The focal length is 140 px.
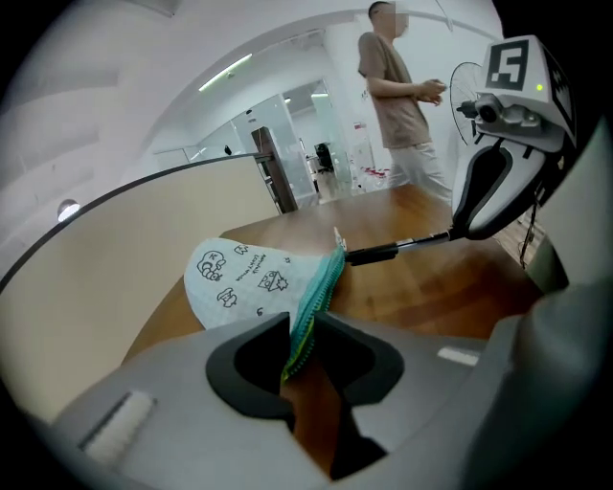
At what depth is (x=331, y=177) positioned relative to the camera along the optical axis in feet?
13.627

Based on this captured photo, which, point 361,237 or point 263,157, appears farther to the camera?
point 263,157

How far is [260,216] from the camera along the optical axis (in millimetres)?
735

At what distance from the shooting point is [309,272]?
0.483ft

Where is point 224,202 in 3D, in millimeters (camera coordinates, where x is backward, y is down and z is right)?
(-508, -155, -305)

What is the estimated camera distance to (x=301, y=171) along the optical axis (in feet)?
10.280

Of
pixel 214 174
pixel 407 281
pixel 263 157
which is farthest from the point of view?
pixel 263 157

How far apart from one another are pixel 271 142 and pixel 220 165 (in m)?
0.968

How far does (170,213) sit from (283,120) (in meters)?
3.335

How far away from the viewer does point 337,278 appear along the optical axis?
0.153 m

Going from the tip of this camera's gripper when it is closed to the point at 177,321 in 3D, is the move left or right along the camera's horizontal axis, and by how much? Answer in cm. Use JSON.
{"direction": "left", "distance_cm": 21.2}

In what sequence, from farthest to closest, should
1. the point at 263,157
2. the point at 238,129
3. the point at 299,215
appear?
the point at 238,129
the point at 263,157
the point at 299,215

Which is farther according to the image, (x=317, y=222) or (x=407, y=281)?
(x=317, y=222)

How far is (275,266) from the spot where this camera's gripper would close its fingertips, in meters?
0.062

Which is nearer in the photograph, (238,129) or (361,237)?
(361,237)

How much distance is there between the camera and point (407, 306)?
0.338 feet

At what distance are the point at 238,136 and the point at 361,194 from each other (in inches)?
148.02

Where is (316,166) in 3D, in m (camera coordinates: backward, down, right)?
(-4.067, -2.323, 0.396)

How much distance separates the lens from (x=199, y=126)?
246.6cm

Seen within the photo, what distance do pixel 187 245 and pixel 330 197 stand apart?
8.870 ft

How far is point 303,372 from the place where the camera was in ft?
0.296

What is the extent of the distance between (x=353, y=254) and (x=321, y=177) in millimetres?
4648

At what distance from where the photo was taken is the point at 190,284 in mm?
134

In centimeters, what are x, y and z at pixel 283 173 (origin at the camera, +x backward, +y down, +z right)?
(-137.4, -69.9, -20.7)

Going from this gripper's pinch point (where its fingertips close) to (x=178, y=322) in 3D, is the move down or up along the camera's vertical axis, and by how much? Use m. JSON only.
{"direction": "down", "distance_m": 0.074}

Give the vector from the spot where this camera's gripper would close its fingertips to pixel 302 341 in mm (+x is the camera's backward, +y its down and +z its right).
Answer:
(9, 24, -9)

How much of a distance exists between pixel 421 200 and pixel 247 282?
1.056 feet
